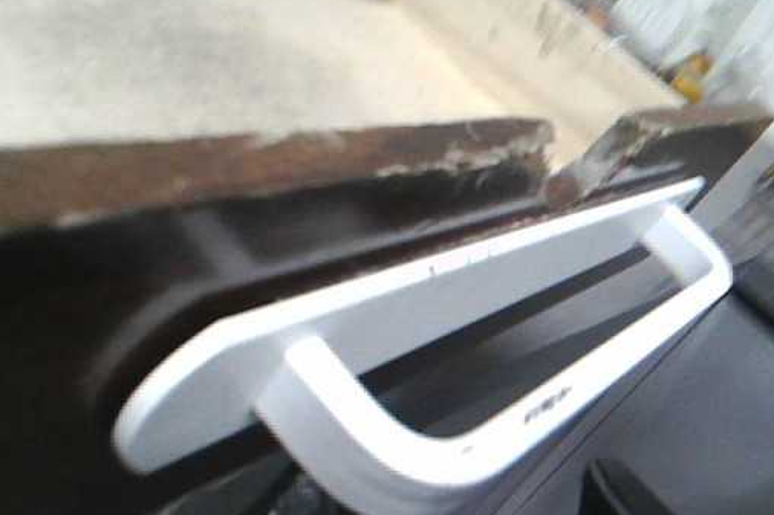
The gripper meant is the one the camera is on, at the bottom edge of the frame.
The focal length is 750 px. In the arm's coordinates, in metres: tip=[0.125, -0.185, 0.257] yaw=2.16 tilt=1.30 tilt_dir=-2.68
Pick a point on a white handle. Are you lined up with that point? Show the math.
White handle: at (418, 476)
Where the gripper would land if lowered straight down: (461, 507)
Error right in the picture ≈ -0.018 m
Error up in the picture ≈ -0.017 m, ignoring height (the point only appears above the landing spot because of the viewpoint)
Picture right, in the arm's axes = (cos(yaw), sin(yaw)) = (cos(2.16), sin(2.16)) = (-0.556, 0.831)
Picture up, in the arm's axes = (-sin(yaw), cos(yaw)) = (-0.831, -0.556)
Move = error right * picture right + error up * picture up = -0.018 * (-0.556, 0.831) + (-0.017) * (-0.831, -0.556) = (0.024, -0.006) m
New position = tip + move = (0.125, -0.185) + (0.024, -0.006) = (0.149, -0.191) m
Length of the move = sqrt(0.024^2 + (-0.006)^2) = 0.025 m
Lined up (within 0.02 m)? 0.025 >= 0.02, so no
